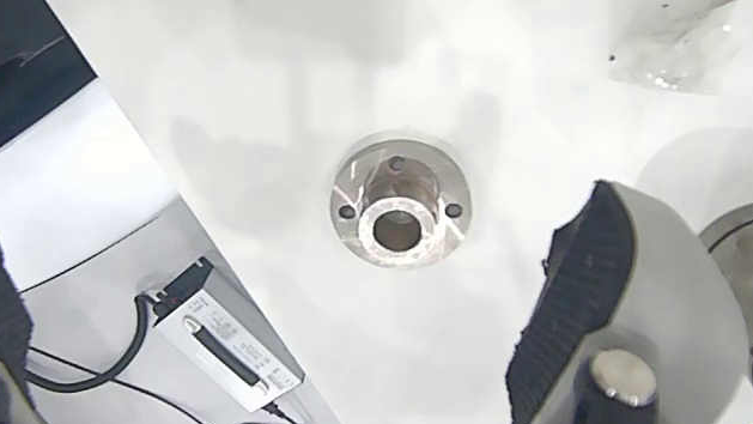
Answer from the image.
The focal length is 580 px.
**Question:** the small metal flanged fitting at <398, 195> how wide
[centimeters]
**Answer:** 5.7 centimeters.

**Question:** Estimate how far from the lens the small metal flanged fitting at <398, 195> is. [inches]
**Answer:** 8.4 inches.

